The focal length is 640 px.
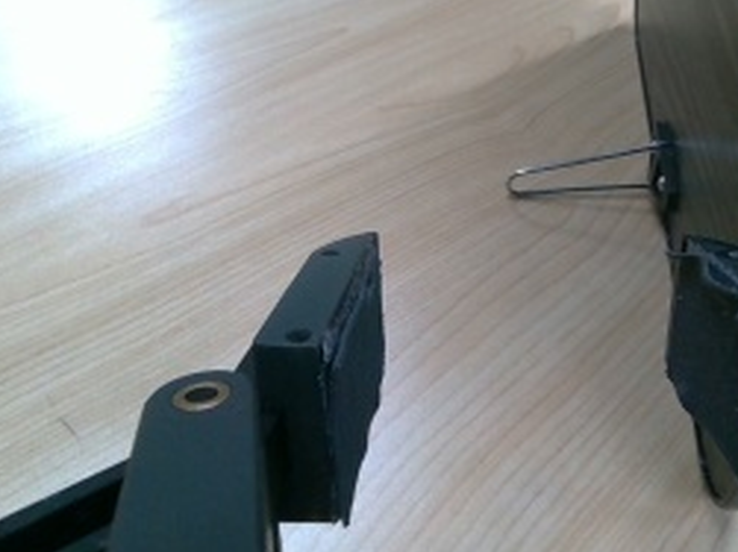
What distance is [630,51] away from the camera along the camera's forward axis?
0.350 m

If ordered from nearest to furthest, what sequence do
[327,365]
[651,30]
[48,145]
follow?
[327,365] < [48,145] < [651,30]

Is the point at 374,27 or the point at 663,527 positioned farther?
the point at 374,27

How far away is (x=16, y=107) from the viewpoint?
28.1 centimetres

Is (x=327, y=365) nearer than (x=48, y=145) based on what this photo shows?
Yes

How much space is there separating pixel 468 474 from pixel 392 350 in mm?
51

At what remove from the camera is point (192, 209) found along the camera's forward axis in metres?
0.258

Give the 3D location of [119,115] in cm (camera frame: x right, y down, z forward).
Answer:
(-10.2, -6.7, 28.4)

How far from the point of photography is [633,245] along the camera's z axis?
0.875 ft

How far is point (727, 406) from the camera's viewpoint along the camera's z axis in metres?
0.081

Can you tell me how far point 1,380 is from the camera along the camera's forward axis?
0.214m

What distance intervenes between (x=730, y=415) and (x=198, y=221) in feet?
0.694

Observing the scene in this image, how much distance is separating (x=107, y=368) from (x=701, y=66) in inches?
8.93

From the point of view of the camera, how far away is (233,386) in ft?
0.251

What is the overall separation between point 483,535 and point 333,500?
13.1 cm

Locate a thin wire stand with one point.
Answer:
(583, 171)

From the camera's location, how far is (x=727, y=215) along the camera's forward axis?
0.589ft

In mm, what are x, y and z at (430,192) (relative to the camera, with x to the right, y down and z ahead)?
(27, -36, 274)
